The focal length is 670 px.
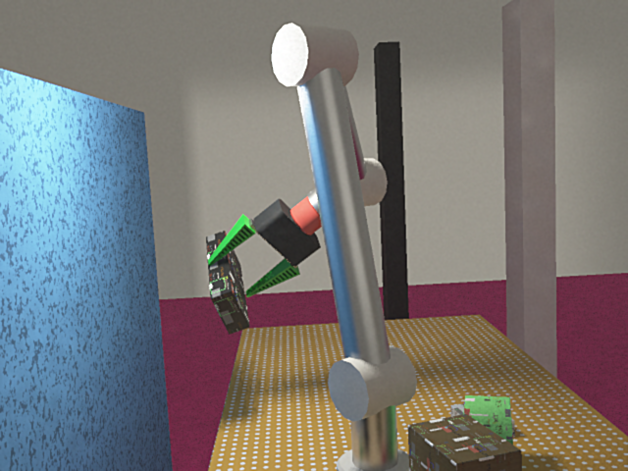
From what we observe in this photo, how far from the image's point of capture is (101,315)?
50.28 inches

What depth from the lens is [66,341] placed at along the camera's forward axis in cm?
107.3

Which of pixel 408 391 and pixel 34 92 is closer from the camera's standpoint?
pixel 408 391

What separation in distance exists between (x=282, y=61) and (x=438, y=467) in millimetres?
564

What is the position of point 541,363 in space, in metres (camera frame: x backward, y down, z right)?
(-2.373, 0.453, 0.803)

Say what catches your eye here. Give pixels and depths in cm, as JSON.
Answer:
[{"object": "box", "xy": [227, 287], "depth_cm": 111.6}]

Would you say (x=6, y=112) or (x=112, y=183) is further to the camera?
(x=112, y=183)

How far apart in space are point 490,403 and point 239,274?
511mm

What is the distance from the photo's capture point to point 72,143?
3.794 feet

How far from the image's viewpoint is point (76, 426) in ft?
3.601

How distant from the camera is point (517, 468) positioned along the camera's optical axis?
0.665 metres

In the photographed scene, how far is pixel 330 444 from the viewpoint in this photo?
1.079 meters

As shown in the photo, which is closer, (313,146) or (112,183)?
(313,146)

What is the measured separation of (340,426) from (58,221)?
0.576 metres

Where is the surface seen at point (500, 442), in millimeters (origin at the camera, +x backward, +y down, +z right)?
(-685, 211, 191)

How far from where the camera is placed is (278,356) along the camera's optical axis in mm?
1567

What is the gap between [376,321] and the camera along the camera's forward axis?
903 mm

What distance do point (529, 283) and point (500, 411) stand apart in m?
1.473
